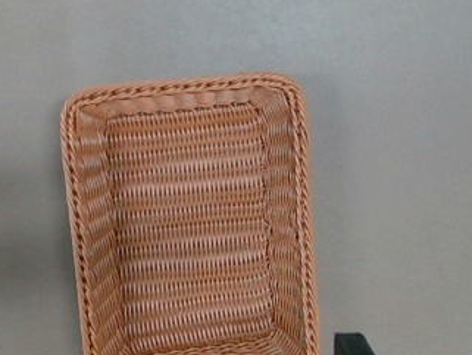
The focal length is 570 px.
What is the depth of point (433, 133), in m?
0.63
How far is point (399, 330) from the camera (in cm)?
65.8
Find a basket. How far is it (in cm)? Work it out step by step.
Location: (187, 173)
Edge pixels: (75, 251), (311, 231)
Apparent span = sqrt((311 - 75)^2 + (251 - 231)^2) = 237 px
Real span ≈ 24.1 cm
Distance from the camera = focal length * real span / apparent span = 570 * 24.1 / 237 = 58.0 cm
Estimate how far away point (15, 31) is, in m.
0.61
